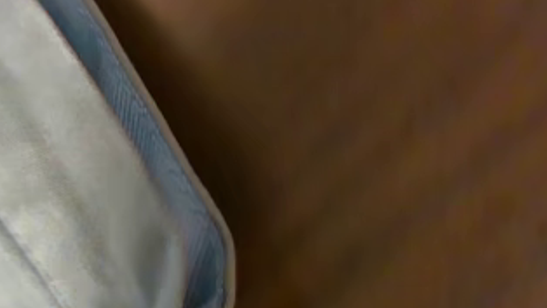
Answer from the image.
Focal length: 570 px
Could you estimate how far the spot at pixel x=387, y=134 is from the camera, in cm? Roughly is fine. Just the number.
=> 9
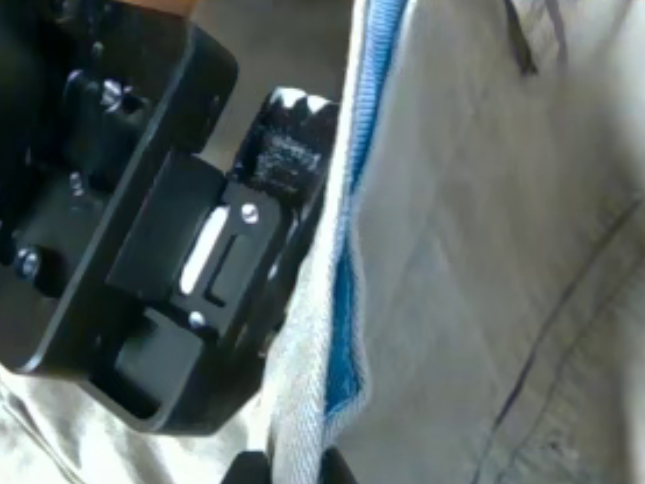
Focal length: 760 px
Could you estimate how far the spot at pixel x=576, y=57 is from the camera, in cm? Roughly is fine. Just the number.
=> 23
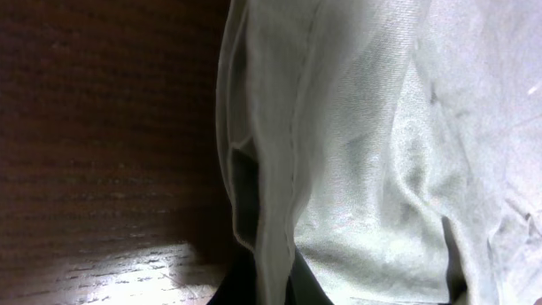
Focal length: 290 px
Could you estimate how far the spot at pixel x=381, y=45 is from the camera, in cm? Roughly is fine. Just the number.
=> 11
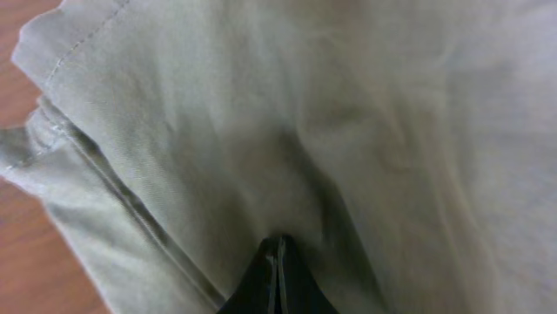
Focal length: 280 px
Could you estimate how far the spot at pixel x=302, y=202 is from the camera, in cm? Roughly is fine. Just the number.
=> 10
